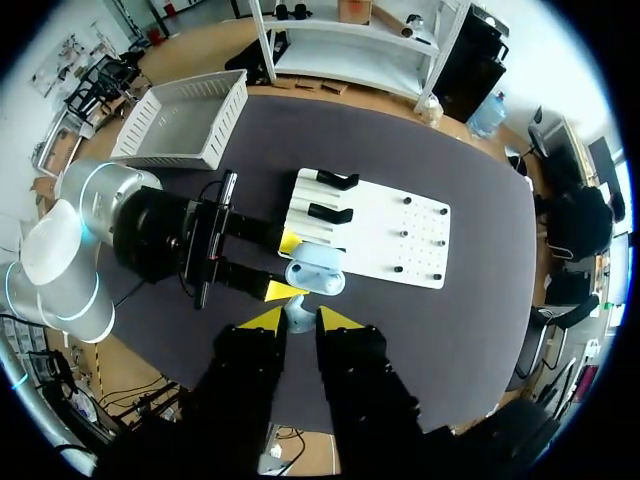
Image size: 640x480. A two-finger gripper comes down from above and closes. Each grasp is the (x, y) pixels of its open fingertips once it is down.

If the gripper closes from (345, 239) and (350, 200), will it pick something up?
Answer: Yes

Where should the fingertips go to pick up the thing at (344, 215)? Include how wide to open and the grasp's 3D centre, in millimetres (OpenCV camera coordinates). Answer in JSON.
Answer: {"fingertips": [[326, 229], [331, 204]], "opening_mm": 42, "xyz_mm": [35, -26, 337]}

